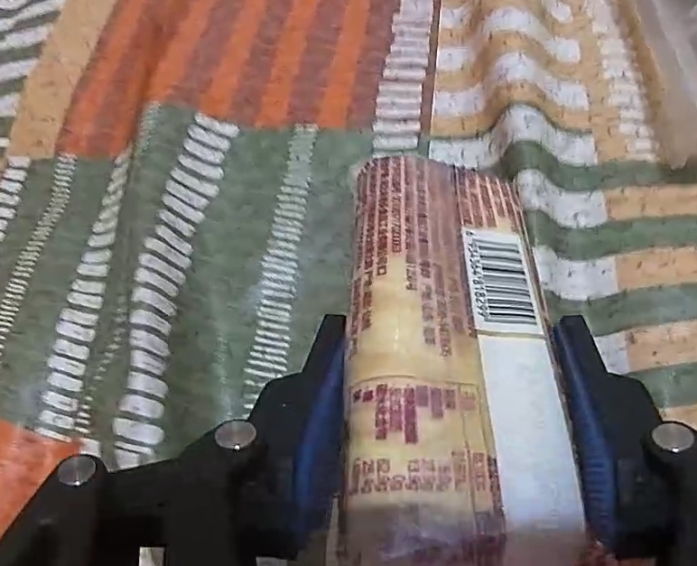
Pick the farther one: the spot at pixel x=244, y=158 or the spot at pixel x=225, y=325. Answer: I think the spot at pixel x=244, y=158.
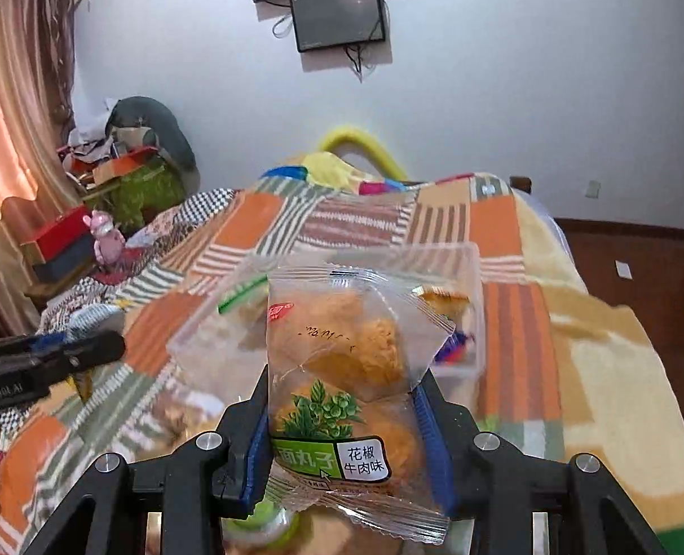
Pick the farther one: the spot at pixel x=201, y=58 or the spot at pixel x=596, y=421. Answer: I think the spot at pixel x=201, y=58.
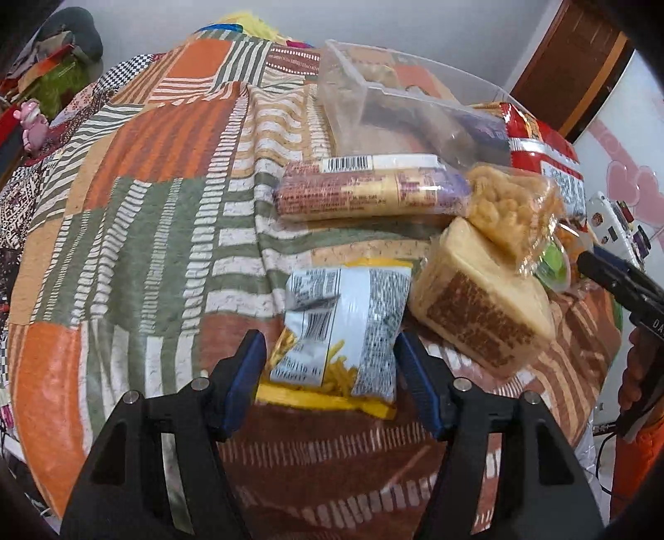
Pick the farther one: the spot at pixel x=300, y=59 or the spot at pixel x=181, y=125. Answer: I think the spot at pixel x=300, y=59.
